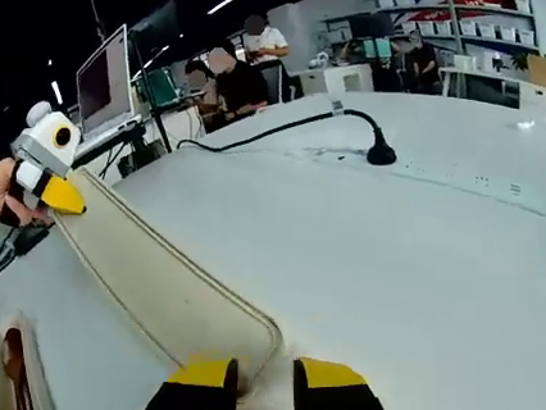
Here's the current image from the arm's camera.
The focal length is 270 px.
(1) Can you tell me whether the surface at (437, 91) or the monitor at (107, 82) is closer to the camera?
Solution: the monitor at (107, 82)
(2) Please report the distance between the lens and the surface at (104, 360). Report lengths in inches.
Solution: around 5.5in
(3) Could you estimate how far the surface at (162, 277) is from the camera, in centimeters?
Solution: around 14.9cm
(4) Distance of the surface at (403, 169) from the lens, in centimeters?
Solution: around 27.8cm
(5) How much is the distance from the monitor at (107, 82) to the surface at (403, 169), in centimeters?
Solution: around 67.9cm
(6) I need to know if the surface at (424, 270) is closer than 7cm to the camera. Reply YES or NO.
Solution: NO
